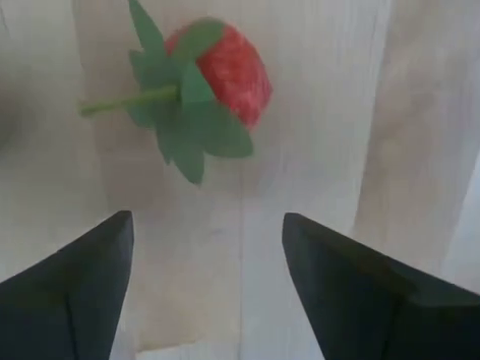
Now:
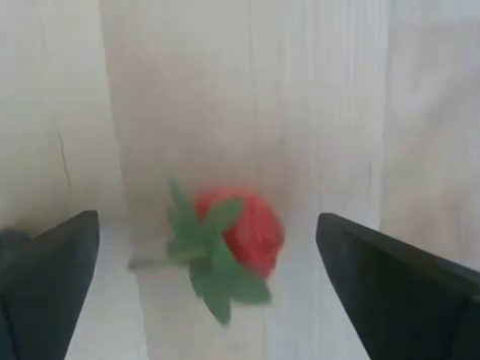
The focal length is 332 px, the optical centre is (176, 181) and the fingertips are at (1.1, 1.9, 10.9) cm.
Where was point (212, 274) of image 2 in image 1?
[182, 119]
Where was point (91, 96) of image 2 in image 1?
out of view
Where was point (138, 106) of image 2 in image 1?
out of view
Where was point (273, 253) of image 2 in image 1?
[257, 98]
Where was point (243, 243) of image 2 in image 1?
[222, 76]
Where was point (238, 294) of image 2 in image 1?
[214, 146]
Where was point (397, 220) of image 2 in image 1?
[395, 89]
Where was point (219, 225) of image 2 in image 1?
[192, 52]
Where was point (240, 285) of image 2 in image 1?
[217, 130]
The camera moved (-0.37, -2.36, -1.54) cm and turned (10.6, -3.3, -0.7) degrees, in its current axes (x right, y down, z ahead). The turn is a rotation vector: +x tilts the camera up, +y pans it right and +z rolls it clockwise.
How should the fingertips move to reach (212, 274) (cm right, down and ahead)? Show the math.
Same point in image 1: (182, 119)
Lens distortion: small
Corrected for the turn = (182, 119) rotated by (-10.6, 3.3, 0.7) degrees = (201, 181)
Parallax in y = 181 - 274 = -93 px
Pixels from centre = 181 - 181 = 0 px
Depth = (focal length × move down - pixels from centre × move ahead) / parallax = (332 × (-2.36) - 0 × (-1.54)) / (-93) = (-783.52 - 0) / (-93) = -783.52 / (-93) = 8.4 cm
Right of the camera = (x - centre x) × depth / focal length = (212 - 176) × 8.4 / 332 = 0.9 cm
Down from the camera = (y - centre y) × depth / focal length = (274 - 181) × 8.4 / 332 = 2.4 cm
Offset = (right, down, depth) - fingertips = (0.9, 2.4, 8.4) - (1.1, 1.9, 10.9) = (-0.2, 0.5, -2.5) cm
Between the fingers? maybe
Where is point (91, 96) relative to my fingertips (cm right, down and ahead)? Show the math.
Same point in image 1: out of view, so can't triangulate
Depth by eye ≈ 10.4 cm
Right of the camera = (x - centre x) × depth / focal length = (91 - 176) × 10.4 / 332 = -2.7 cm
Down from the camera = (y - centre y) × depth / focal length = (96 - 181) × 10.4 / 332 = -2.7 cm
Offset = (right, down, depth) - fingertips = (-2.7, -2.7, 10.4) - (1.1, 1.9, 10.9) = (-3.8, -4.6, -0.5) cm
Between the fingers? no
